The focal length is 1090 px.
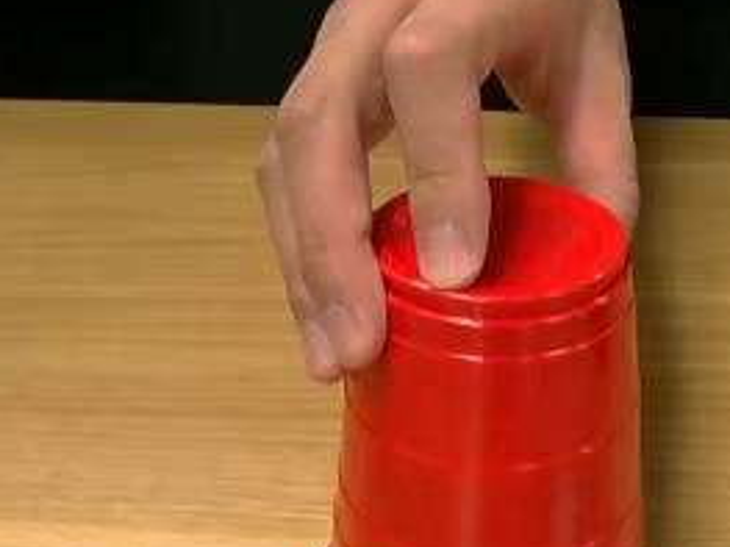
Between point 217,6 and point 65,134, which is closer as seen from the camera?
point 65,134

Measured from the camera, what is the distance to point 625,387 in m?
0.246

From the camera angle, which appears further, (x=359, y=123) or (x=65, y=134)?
(x=65, y=134)

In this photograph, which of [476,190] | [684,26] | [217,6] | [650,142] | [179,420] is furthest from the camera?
[217,6]

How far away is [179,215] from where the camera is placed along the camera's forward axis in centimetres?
51.7

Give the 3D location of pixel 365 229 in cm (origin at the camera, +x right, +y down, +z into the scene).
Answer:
(0.0, -0.9, 23.2)

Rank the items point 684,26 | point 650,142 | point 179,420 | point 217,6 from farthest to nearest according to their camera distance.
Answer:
point 217,6 → point 684,26 → point 650,142 → point 179,420

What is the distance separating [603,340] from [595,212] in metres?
0.036

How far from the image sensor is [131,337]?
0.426 m

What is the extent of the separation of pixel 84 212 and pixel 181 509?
223 mm

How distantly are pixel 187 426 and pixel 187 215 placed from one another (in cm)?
16.3

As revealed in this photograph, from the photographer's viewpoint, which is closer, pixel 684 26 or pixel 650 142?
pixel 650 142

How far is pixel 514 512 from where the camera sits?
24.2 cm

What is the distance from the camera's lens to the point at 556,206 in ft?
0.847

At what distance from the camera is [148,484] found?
350mm

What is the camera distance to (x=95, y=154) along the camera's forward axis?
22.91 inches

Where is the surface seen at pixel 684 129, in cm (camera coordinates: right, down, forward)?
(17.6, -7.9, 59.1)

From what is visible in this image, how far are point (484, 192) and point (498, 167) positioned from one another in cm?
32.9

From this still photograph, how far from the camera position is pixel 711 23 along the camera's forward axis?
2.005ft

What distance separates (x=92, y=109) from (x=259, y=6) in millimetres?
114

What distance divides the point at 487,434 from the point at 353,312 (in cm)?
3.9

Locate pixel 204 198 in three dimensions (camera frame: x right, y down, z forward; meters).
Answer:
(-0.077, -0.036, 0.531)

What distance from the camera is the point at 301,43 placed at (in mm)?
657
